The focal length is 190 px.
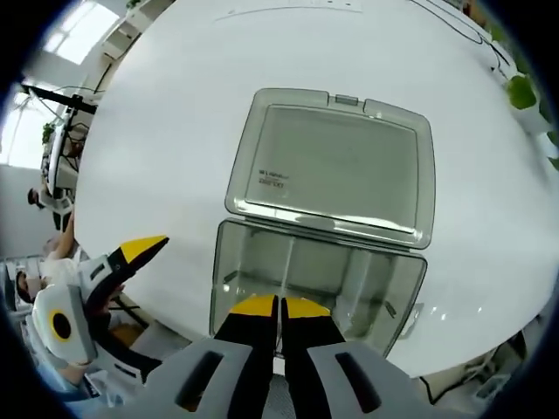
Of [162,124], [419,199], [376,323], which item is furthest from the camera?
[162,124]

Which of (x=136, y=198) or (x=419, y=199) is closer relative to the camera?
(x=419, y=199)

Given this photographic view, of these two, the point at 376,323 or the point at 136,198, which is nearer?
the point at 376,323

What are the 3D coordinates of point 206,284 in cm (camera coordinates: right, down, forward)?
(-8.3, 7.9, 18.6)

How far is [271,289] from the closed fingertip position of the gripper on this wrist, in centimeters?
4.8

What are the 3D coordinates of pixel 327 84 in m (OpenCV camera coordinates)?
(0.051, -0.139, 0.159)

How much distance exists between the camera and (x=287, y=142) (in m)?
0.142

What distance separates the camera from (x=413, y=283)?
10.6cm

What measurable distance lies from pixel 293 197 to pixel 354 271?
0.088 m

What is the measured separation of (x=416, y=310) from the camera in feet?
0.338

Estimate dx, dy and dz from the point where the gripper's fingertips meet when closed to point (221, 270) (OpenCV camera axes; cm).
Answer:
(-5.1, -1.6, 1.3)

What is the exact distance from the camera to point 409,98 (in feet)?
0.457

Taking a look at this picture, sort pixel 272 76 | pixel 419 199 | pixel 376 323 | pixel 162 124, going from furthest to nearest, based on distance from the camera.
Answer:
pixel 162 124 → pixel 272 76 → pixel 376 323 → pixel 419 199

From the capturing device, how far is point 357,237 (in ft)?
0.393

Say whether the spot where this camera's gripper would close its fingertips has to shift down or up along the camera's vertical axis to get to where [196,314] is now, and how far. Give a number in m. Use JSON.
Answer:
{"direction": "down", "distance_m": 0.066}

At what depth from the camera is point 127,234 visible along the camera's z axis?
0.720 ft

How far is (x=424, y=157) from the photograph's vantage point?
0.381ft

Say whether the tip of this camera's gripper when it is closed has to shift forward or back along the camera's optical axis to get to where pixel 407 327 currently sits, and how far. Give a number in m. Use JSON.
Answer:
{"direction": "back", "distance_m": 0.022}

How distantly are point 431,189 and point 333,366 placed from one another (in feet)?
0.460

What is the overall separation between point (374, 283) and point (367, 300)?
19 mm

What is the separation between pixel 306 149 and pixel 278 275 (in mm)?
115

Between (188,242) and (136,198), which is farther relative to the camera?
(136,198)

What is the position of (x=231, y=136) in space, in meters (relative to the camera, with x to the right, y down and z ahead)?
(-0.051, -0.082, 0.180)

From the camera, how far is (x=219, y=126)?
18.3 cm

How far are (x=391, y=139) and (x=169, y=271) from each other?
280mm

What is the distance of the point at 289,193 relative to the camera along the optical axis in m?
0.140

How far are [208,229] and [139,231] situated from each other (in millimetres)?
132
